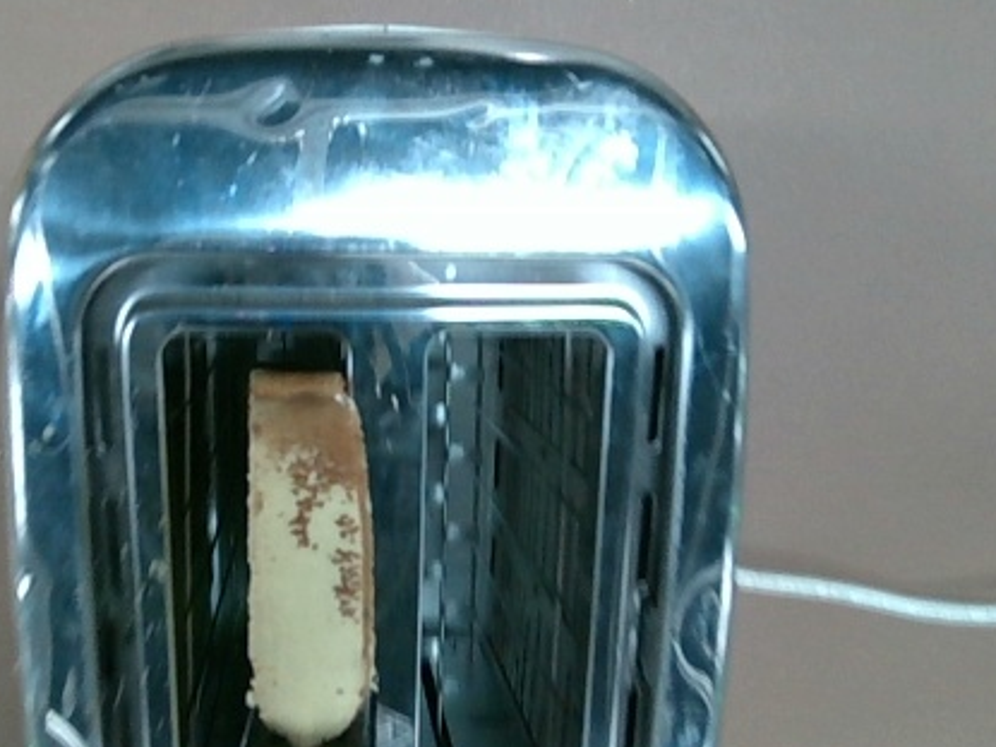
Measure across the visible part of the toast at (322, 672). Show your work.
Actual size ≈ 1.9 cm
Edges: (253, 672), (373, 672)
Size in pixels = 373 - 253 = 120 px
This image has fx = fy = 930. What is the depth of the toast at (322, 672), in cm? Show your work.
Distance = focal length * actual size / size in pixels = 930 * 1.9 / 120 = 14.7 cm
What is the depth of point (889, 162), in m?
0.359
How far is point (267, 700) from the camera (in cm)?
14.6
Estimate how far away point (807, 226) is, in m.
0.362
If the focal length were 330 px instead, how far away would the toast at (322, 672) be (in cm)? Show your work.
Distance = focal length * actual size / size in pixels = 330 * 1.9 / 120 = 5.2 cm
